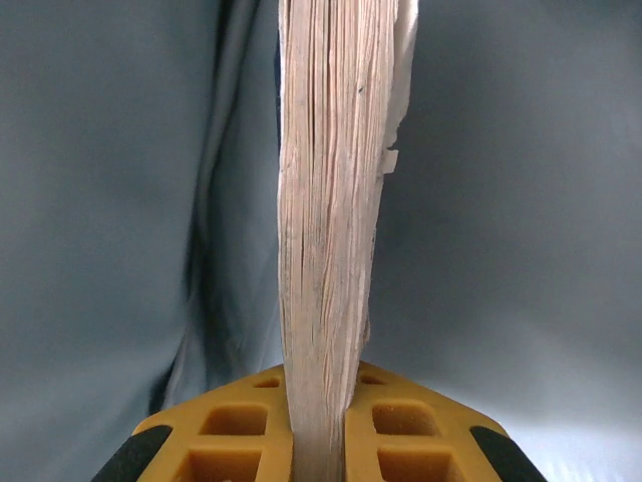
* **range to point x=342, y=387 (centimeters):** 6.7
* **point x=310, y=259 camera distance (centimeters):** 6.6
* **point x=300, y=460 depth from viewpoint (centimeters):** 6.9
* **range to point x=305, y=385 (centimeters):** 6.7
* **camera range to point x=301, y=229 (centimeters):** 6.6
* **point x=223, y=425 camera depth (centimeters):** 7.3
